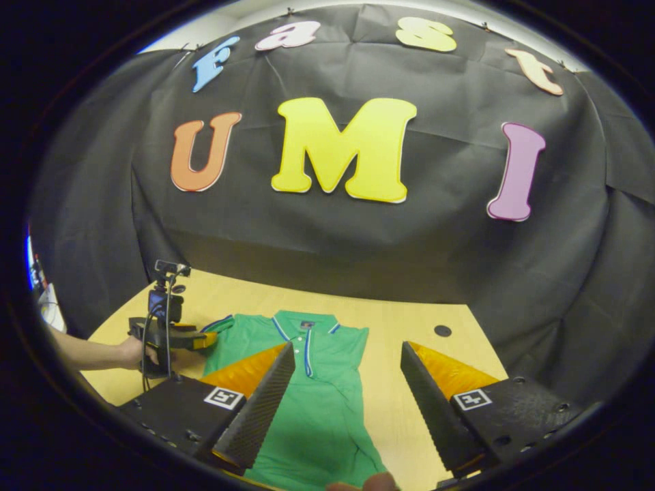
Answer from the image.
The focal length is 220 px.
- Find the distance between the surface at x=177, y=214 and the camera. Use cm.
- About 65.1 cm.
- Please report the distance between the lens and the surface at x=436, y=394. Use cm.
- About 6.7 cm.
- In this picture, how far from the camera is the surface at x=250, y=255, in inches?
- About 26.1 in.
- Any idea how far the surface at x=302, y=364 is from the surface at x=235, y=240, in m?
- About 0.453 m.
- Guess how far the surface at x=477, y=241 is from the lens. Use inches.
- About 18.9 in.
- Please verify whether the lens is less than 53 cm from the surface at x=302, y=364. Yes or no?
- Yes.
